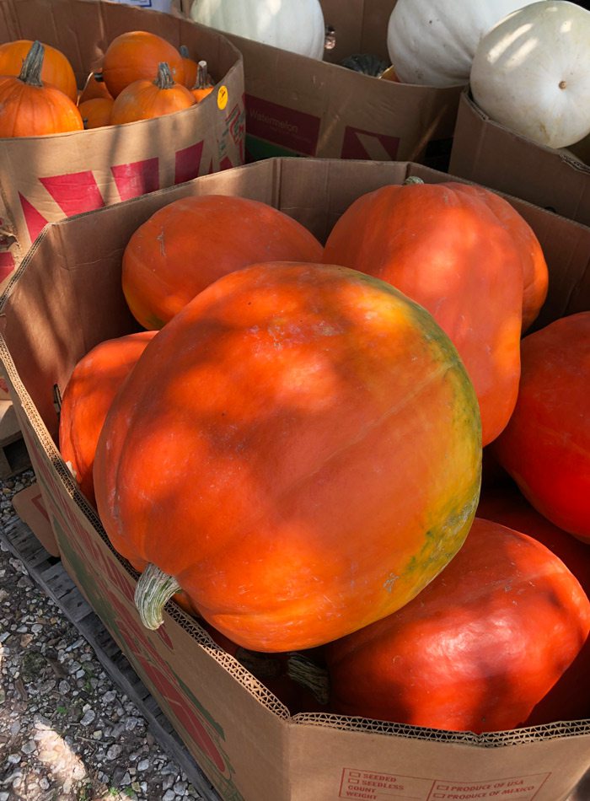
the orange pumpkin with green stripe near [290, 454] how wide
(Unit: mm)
461mm
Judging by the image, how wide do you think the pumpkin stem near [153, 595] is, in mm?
41mm
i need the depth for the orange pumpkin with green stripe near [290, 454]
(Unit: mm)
1037mm
